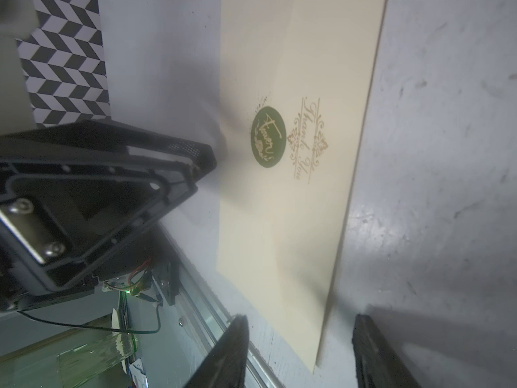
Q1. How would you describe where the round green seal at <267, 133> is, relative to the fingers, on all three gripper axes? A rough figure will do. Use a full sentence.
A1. Reaching the round green seal at <267, 133> means the fingers travel 1cm to the left, 6cm up and 6cm forward.

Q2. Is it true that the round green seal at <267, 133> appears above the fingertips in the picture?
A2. Yes.

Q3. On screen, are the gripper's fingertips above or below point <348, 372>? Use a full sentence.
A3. In the photo, the gripper's fingertips are above point <348, 372>.

